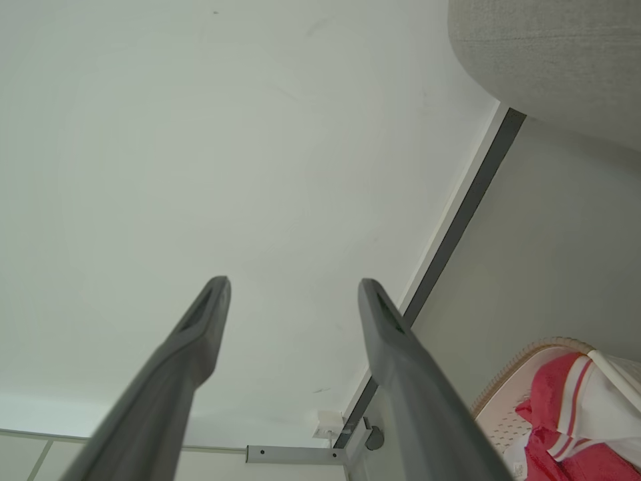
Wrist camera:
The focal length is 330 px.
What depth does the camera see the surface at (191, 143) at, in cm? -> It's roughly 60.3 cm from the lens.
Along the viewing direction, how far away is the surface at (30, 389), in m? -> 0.840 m from the camera.
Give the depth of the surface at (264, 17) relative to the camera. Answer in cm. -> Close to 53.0 cm.
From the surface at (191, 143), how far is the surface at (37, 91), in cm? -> Roughly 26.1 cm.
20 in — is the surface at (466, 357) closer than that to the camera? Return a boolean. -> false
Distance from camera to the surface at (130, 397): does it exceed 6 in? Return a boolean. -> false
